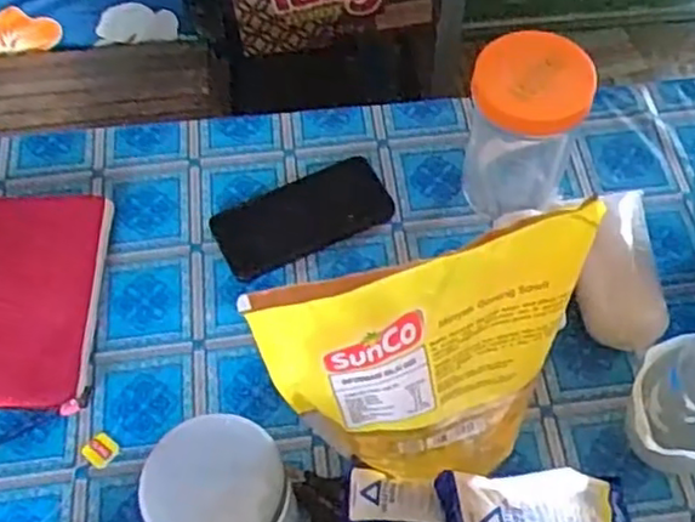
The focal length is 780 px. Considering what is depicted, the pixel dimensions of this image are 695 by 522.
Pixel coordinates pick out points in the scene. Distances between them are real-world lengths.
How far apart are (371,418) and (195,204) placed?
339 millimetres

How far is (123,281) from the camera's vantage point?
0.70 metres

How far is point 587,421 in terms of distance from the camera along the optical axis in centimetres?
63.1

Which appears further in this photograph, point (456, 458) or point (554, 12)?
point (554, 12)

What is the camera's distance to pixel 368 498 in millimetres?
546

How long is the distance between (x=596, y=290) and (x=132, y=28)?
850 mm

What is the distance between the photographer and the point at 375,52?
1.22m

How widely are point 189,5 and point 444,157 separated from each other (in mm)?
623

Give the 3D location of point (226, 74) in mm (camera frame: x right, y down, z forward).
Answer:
(-190, -293, 1236)

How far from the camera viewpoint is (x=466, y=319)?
44.7 centimetres

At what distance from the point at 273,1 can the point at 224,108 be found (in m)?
0.22

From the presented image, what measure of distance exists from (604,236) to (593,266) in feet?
0.10

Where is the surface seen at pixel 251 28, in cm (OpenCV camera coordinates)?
(-13.5, -32.7, 110.8)

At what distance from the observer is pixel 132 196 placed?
0.75 meters

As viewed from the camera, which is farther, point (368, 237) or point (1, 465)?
point (368, 237)

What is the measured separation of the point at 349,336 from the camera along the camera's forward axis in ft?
1.37

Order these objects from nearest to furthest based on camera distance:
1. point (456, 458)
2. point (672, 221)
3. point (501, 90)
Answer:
point (456, 458) < point (501, 90) < point (672, 221)

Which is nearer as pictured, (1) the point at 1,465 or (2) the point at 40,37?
(1) the point at 1,465

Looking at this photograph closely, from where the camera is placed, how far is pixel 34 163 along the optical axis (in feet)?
2.48

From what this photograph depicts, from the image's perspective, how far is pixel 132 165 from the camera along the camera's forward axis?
0.76m

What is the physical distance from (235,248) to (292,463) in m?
0.21

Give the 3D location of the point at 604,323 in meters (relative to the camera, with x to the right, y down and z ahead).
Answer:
(0.213, 0.052, 0.636)

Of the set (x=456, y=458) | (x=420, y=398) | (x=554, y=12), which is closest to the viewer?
(x=420, y=398)
